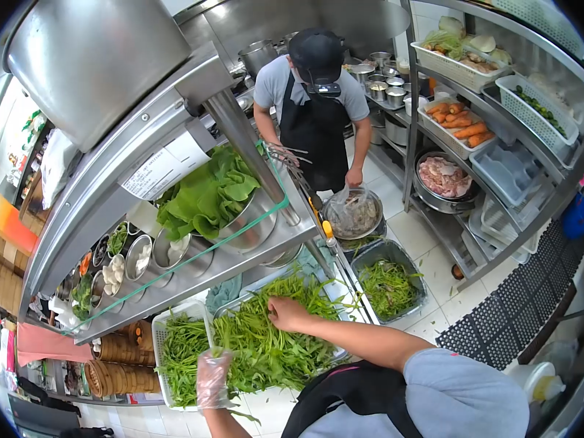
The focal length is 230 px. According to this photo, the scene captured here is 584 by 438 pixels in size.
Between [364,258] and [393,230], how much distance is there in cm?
57.7

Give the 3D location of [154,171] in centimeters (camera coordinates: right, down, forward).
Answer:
(-16.3, -5.8, 22.8)

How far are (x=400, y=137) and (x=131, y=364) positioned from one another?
6.495 ft

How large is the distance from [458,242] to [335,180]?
0.923 meters

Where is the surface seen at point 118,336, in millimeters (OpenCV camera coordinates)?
(-758, 504, 659)

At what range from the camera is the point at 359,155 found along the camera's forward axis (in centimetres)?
108.1

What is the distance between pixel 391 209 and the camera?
5.587ft

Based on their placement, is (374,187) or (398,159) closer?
(398,159)

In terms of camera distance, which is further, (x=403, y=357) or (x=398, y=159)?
(x=398, y=159)

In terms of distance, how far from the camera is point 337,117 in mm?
920

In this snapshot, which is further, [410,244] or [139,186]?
[410,244]

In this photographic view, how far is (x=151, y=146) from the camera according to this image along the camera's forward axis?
19.6 centimetres

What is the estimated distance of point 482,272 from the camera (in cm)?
86.9

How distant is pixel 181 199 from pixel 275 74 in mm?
729

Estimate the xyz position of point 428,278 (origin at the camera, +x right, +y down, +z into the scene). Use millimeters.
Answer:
(963, 413, 1337)

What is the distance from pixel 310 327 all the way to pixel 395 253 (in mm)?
792

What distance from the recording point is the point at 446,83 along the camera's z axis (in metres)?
0.709

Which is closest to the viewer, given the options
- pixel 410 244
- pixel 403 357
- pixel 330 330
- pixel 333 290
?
pixel 403 357

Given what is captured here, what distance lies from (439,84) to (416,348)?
1379 millimetres

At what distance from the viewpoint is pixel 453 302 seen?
117.2 centimetres

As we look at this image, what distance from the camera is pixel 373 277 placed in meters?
1.181

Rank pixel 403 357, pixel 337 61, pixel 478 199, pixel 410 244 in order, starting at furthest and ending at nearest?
pixel 410 244
pixel 478 199
pixel 337 61
pixel 403 357

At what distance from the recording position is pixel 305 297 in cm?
72.1
